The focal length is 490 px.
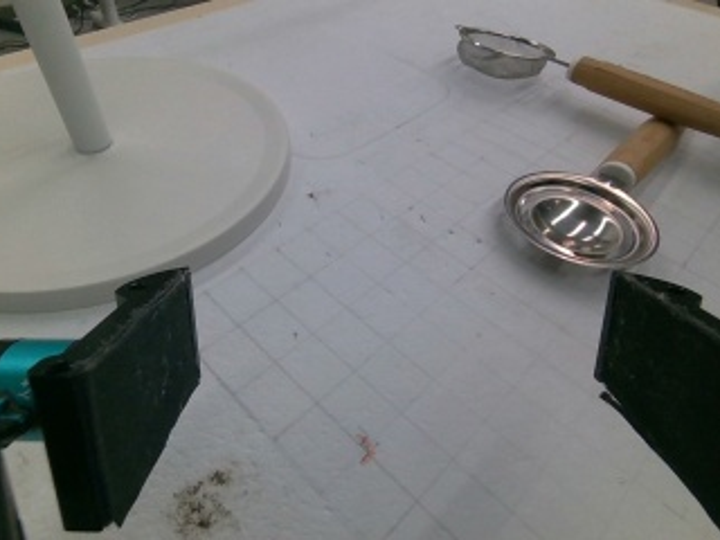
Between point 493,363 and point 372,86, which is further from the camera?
point 372,86

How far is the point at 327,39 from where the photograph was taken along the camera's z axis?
0.39 m

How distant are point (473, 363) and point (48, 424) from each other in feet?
0.52

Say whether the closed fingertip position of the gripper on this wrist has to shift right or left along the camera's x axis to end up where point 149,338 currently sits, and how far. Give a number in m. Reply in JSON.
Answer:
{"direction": "left", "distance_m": 0.041}

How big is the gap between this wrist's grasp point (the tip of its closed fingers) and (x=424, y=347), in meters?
0.09

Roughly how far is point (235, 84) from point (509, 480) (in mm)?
272

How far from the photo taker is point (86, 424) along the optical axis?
0.06 meters

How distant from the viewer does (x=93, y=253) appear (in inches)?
8.13

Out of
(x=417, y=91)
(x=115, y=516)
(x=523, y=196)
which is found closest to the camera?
(x=115, y=516)

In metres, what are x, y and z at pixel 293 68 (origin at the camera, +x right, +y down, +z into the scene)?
(-0.049, -0.147, 0.354)

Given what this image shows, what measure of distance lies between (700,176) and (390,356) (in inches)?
9.19

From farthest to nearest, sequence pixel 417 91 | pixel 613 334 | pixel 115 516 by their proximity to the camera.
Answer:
pixel 417 91 > pixel 613 334 > pixel 115 516

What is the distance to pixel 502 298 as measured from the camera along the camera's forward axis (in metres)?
0.22

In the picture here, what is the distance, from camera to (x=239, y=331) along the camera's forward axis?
0.643ft

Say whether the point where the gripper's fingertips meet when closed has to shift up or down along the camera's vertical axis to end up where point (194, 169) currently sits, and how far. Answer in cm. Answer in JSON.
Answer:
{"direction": "up", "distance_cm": 5.9}

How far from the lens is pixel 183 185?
0.24 metres

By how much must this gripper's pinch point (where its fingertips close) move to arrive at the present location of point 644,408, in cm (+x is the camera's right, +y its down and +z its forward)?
(4.4, 1.7, -2.6)

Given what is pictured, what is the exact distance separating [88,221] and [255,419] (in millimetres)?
124

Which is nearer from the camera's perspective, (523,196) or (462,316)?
(462,316)

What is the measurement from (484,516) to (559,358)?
0.07 m

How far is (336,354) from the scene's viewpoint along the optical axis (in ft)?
0.63

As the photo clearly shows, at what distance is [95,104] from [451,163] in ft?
0.63

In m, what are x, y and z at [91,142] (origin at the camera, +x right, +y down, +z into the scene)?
(-0.139, -0.066, 0.249)

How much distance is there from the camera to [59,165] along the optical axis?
0.805 feet

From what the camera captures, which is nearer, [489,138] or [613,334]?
[613,334]

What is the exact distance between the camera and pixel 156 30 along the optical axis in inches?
15.17

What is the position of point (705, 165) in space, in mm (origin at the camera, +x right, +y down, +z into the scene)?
(212, -64, 302)
